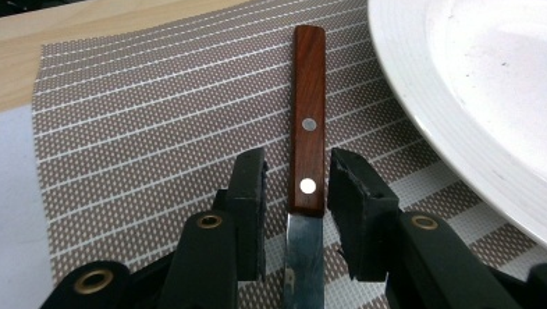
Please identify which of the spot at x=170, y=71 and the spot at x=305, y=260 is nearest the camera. the spot at x=305, y=260
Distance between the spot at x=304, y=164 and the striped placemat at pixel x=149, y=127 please about 71 millimeters
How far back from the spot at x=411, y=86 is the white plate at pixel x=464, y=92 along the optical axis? about 37 millimeters
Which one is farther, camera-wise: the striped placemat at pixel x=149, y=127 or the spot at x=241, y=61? the spot at x=241, y=61
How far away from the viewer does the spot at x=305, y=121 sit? about 111 millimeters
